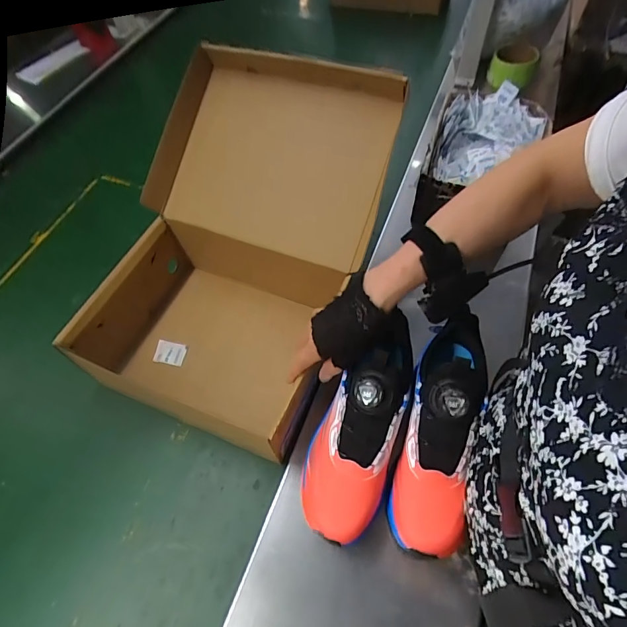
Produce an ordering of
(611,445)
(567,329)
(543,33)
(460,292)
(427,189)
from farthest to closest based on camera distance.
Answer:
(543,33), (427,189), (460,292), (567,329), (611,445)

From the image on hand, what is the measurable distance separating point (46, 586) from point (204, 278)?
43.2 cm

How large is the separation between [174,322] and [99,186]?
37.2cm

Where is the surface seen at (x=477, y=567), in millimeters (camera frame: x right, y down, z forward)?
(148, 230, 372)

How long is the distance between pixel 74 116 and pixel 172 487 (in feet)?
3.125

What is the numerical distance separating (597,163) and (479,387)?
0.707 feet

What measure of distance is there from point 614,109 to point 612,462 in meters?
0.245

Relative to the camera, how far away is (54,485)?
1.719 ft

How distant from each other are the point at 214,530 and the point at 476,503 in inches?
11.80

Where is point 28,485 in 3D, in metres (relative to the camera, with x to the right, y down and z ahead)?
(-0.365, 0.220, 0.528)

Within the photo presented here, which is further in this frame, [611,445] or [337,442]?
[337,442]

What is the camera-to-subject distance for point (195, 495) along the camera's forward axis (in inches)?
19.87

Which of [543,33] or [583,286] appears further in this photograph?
[543,33]

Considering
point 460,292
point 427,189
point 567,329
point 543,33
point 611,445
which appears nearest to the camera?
point 611,445

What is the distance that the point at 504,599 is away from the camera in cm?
33.5

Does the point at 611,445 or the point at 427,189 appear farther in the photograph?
the point at 427,189

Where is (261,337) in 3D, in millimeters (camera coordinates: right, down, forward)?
(-80, 37, 632)

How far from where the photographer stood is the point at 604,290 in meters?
0.236

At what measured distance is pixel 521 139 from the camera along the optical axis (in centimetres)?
66.1

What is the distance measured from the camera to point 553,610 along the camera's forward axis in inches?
11.28

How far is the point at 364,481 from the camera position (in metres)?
0.420

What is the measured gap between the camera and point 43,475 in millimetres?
537

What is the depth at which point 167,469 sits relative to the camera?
1.707 ft
